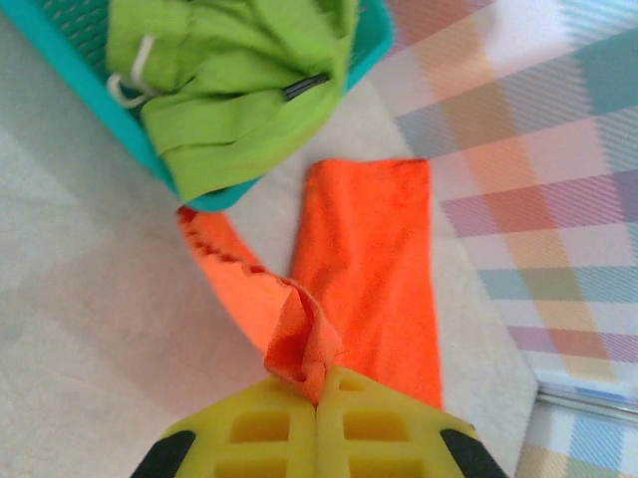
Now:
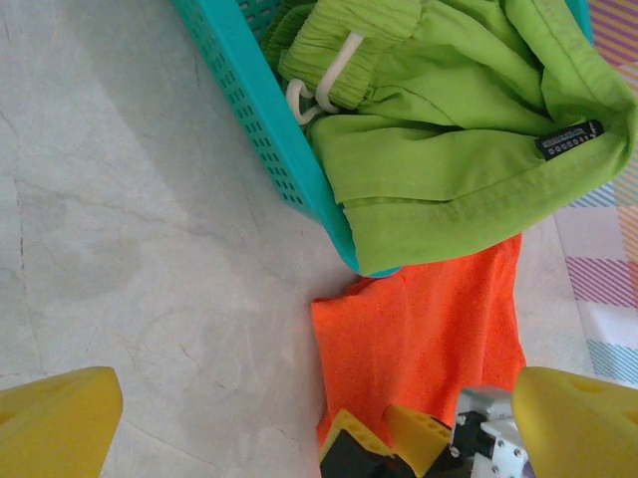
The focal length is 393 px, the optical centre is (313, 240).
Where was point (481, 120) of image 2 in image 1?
[256, 85]
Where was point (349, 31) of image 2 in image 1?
[142, 35]
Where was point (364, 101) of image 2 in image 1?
[177, 84]
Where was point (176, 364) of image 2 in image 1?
[81, 317]
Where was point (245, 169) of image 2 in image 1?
[116, 156]
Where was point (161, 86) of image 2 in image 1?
[28, 97]
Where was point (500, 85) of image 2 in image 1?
[265, 58]
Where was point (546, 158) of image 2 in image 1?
[286, 101]
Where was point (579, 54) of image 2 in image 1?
[298, 30]
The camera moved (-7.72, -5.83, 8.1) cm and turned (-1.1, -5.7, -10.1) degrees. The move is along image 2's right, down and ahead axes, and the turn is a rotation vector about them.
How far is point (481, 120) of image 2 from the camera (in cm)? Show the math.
Match in image 1: (256, 85)
Lens distortion: small
With the camera's turn undone = (256, 85) rotated by (1.1, 5.7, 10.1) degrees = (324, 73)
Shift in x = 324 - 481 = -157 px
Pixels from centre = 324 - 313 = 11 px
Depth = (focal length * move right - pixels from centre * move ahead) / shift = (393 * (-7.72) - 11 * 8.1) / (-157) = (-3033.96 - 89.1) / (-157) = -3123.06 / (-157) = 19.9 cm
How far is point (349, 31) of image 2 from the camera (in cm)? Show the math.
Match in image 1: (142, 35)
Lens distortion: small
With the camera's turn undone = (142, 35) rotated by (1.1, 5.7, 10.1) degrees = (223, 9)
Shift in x = 223 - 349 = -126 px
Pixels from centre = 223 - 313 = -90 px
Depth = (focal length * move right - pixels from centre * move ahead) / shift = (393 * (-7.72) - (-90) * 8.1) / (-126) = (-3033.96 - (-729)) / (-126) = -2304.96 / (-126) = 18.3 cm
